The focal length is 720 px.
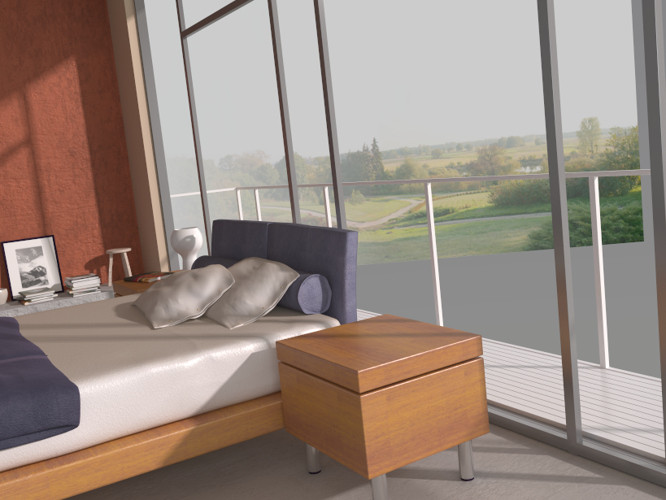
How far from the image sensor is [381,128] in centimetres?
2321

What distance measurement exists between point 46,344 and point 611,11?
22.1 metres

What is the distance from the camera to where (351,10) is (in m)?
22.8

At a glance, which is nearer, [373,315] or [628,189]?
[373,315]

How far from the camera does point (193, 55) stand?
23.8 metres

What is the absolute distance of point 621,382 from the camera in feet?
11.2

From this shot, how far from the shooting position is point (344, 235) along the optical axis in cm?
335

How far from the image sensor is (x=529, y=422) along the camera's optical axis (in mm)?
3112

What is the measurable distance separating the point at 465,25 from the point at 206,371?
70.0ft

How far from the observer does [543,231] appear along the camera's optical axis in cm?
2287

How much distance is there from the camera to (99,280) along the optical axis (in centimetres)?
676

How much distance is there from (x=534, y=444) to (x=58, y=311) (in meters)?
2.73

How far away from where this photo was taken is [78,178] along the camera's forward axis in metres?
7.12

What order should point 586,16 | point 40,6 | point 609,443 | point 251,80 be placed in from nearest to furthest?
point 609,443 < point 40,6 < point 586,16 < point 251,80

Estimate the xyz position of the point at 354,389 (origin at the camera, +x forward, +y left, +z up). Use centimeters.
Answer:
(246, -7, -47)

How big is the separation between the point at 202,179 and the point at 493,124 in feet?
59.0

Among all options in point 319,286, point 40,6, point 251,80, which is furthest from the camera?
point 251,80

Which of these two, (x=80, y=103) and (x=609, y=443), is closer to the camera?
(x=609, y=443)

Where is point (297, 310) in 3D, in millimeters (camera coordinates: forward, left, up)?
(3437, 169, -289)

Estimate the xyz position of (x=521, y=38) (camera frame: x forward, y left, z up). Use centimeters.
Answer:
(2215, -587, 658)

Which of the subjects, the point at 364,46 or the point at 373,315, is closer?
the point at 373,315

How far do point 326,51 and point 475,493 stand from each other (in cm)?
257

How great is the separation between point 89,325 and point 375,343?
168 cm
